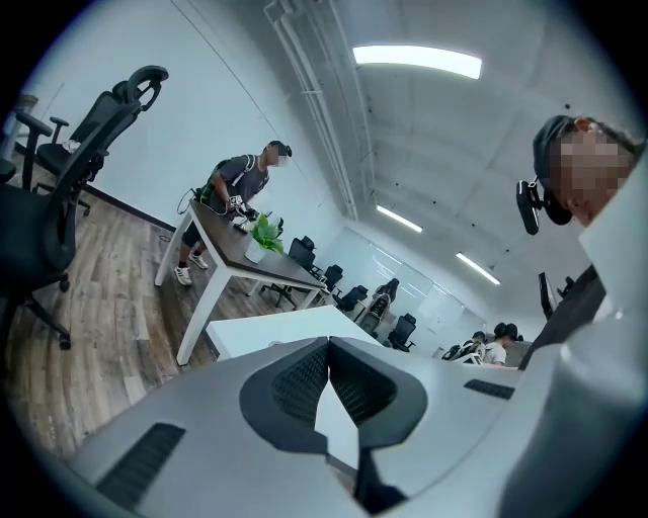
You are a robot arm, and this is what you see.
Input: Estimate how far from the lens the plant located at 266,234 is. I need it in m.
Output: Its depth is about 0.708 meters.
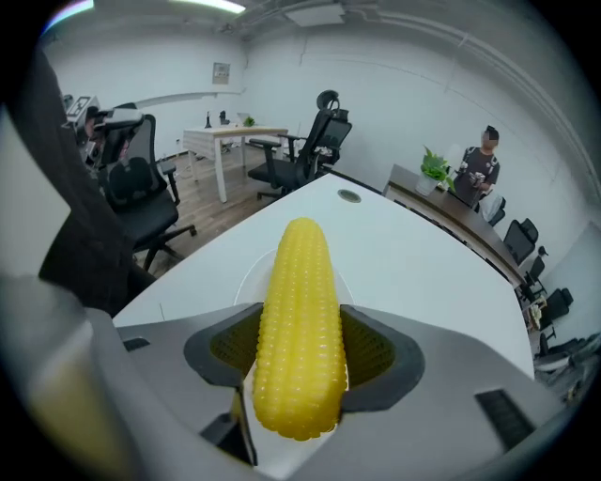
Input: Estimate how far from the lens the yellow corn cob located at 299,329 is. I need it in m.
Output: Its depth is about 0.081 meters.
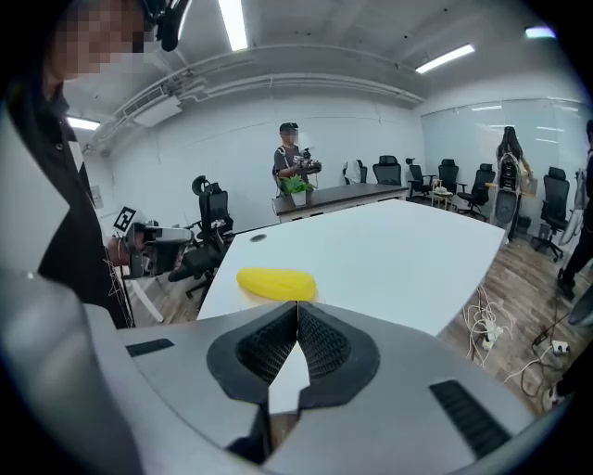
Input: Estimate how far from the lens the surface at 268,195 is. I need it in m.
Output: Its depth is about 2.839 meters.
